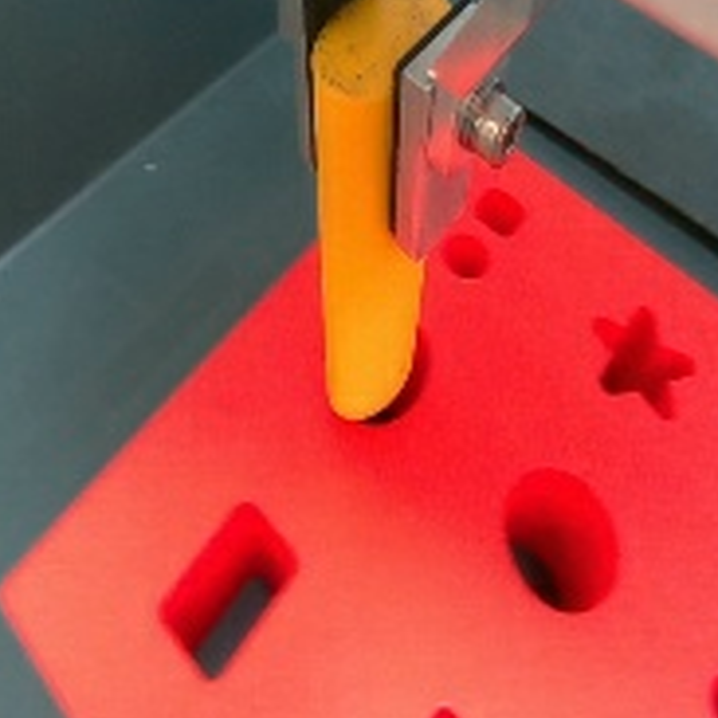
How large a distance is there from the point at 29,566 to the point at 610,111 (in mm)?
314

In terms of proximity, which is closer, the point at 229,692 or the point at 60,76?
the point at 229,692

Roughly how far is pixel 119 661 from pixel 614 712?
0.136 meters

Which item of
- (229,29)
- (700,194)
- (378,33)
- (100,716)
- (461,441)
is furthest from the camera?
(229,29)

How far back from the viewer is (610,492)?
0.661 feet

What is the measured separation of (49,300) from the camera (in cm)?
27.7

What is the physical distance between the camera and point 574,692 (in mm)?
175

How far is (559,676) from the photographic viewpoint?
176mm

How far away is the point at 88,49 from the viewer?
0.285 metres

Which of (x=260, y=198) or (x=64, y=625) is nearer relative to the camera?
(x=64, y=625)

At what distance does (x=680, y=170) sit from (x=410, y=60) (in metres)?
0.257

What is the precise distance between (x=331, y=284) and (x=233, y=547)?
8.0 cm

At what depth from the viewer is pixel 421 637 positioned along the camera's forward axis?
178mm

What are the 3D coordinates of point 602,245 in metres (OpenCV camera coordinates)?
(0.099, -0.035, 0.248)

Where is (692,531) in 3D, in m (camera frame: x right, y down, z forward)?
(0.105, 0.041, 0.198)

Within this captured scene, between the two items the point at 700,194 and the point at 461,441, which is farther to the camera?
the point at 700,194

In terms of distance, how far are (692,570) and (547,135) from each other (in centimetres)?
21.2

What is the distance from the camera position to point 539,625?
182 millimetres

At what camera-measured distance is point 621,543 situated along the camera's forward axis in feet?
0.637

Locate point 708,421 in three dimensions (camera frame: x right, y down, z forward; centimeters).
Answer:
(12.1, 1.6, 21.6)

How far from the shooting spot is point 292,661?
0.173 m

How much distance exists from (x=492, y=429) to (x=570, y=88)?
19.8 centimetres

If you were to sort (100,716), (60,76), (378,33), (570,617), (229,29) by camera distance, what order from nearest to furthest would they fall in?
1. (378,33)
2. (100,716)
3. (570,617)
4. (60,76)
5. (229,29)
